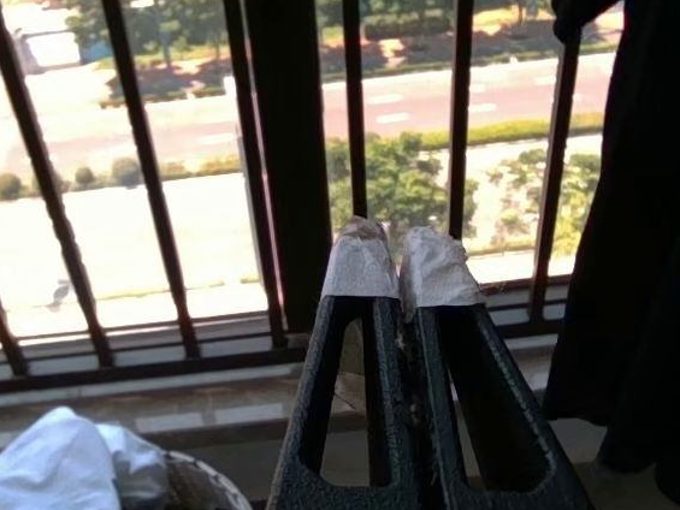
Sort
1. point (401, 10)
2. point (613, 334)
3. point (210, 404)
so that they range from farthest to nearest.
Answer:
point (210, 404), point (401, 10), point (613, 334)

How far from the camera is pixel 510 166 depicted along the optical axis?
1.029 metres

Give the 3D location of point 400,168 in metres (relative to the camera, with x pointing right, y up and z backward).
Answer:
(0.077, 0.110, -1.017)

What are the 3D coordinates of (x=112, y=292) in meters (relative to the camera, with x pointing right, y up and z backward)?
(-0.323, -0.055, -1.099)

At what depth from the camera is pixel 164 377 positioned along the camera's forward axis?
113.0 cm

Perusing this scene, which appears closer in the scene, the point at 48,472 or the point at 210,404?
the point at 48,472

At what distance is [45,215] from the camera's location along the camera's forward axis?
39.33 inches

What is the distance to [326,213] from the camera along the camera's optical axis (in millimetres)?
1033

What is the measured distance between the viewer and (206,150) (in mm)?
980

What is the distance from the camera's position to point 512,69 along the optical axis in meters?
0.939

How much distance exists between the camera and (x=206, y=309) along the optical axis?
1.145 meters

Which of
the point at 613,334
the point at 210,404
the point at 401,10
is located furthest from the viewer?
the point at 210,404

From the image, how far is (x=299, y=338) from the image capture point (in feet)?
3.698

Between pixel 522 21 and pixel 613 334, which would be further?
pixel 522 21

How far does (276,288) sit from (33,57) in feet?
1.428

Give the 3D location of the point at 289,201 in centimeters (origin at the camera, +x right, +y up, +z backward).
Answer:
(-6.6, 6.8, -101.4)

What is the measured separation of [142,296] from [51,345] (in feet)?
0.518

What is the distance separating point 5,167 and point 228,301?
359 millimetres

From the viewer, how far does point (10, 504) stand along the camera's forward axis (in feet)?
2.615

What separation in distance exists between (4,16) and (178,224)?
0.330 meters

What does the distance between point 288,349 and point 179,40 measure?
1.520ft

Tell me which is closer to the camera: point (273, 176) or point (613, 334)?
point (613, 334)

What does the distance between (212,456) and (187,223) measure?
342 mm
